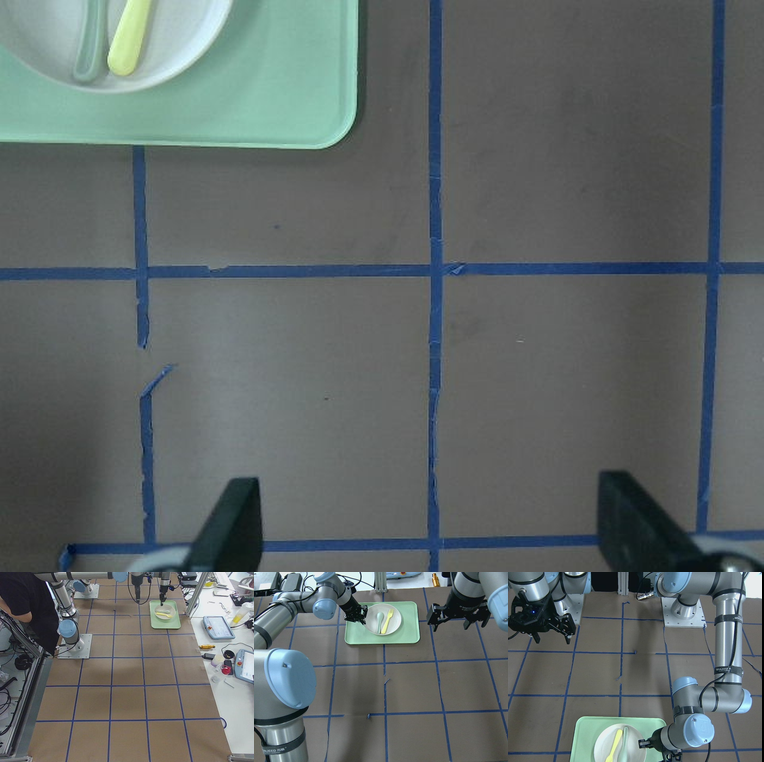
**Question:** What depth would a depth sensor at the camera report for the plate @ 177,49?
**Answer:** 0.444 m

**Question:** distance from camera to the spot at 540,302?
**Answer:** 0.468 m

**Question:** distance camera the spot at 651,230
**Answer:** 0.466 m

